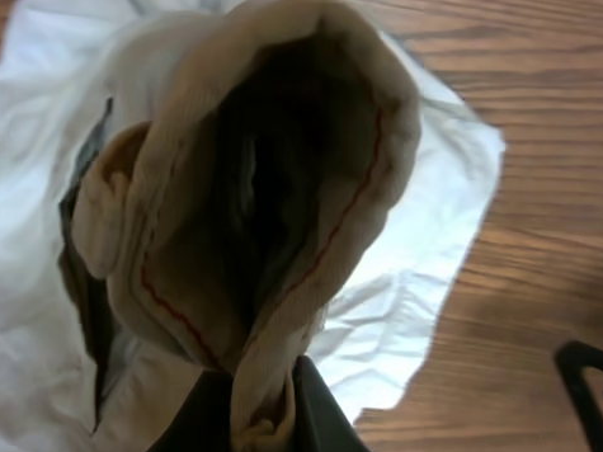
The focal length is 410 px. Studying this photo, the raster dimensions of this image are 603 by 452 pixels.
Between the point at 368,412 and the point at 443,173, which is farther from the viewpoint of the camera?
the point at 368,412

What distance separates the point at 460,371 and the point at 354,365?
8.8cm

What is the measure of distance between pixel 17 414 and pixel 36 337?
0.210 feet

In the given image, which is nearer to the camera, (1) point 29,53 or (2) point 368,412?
(1) point 29,53

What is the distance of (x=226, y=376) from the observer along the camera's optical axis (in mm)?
78

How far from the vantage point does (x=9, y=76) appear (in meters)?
0.221

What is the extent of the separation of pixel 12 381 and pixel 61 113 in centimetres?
18.8

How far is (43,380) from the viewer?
0.882 feet

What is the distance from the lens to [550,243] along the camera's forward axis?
0.999ft

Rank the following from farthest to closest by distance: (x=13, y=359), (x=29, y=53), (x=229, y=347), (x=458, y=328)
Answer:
(x=458, y=328) > (x=13, y=359) > (x=29, y=53) > (x=229, y=347)

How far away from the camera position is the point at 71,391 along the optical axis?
10.72 inches

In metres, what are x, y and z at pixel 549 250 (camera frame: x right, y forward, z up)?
(0.173, 0.306, -0.018)

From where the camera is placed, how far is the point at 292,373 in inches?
3.13

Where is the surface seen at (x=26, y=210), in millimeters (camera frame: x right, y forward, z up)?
(-171, 240, 10)

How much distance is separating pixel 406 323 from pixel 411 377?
0.170 feet

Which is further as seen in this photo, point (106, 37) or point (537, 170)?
point (537, 170)

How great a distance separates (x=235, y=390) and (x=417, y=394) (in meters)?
0.294

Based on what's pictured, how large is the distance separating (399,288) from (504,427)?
0.538 feet

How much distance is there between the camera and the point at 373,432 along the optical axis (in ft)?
1.097

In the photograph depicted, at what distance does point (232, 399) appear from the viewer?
70mm

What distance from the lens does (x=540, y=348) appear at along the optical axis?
33.0 centimetres

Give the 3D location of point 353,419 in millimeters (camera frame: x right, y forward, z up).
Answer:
(39, 320, -149)

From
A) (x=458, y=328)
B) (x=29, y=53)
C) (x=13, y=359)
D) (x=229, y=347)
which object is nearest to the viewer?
(x=229, y=347)
